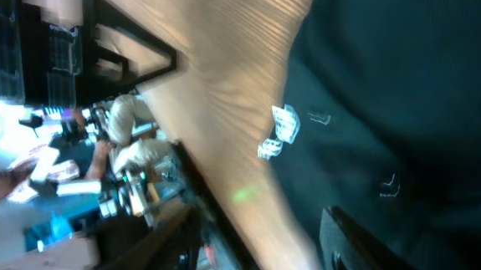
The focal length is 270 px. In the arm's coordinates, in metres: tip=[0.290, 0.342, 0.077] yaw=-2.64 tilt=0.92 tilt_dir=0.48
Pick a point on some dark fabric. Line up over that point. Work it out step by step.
Dark fabric: at (410, 57)
Spot straight below the gripper: (390, 146)
Offset right in the image ≈ 0.000 m
Offset up in the image ≈ 0.047 m
Image right, in the arm's axes = (cos(yaw), sin(yaw)) = (cos(-2.64), sin(-2.64)) = (-0.877, -0.481)
Image up, in the arm's axes = (-sin(yaw), cos(yaw)) = (0.481, -0.877)
Move = offset right × image right + offset up × image up = 0.000 × (-0.877, -0.481) + 0.047 × (0.481, -0.877) = (0.023, -0.041) m
New position = tip + move = (0.290, 0.342) + (0.023, -0.041) = (0.313, 0.301) m
Distance to move = √(0.023² + (-0.041)²) = 0.047 m
Already lined up (within 0.02 m)? 0.047 ≥ 0.02, so no
